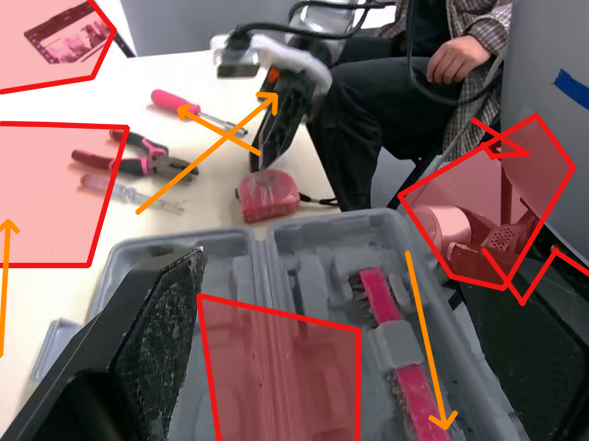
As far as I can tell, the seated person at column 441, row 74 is 0.788 metres from the camera.
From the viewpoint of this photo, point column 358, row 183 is 0.922 metres away.
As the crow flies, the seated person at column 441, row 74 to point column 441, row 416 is 0.770 metres.
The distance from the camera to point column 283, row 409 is 0.193 metres.
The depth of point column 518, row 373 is 0.073 metres.
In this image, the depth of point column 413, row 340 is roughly 0.218 metres.
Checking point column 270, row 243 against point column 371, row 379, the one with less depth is point column 371, row 379.
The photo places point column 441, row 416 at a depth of 0.192 metres.
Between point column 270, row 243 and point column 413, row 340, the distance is 0.123 metres.
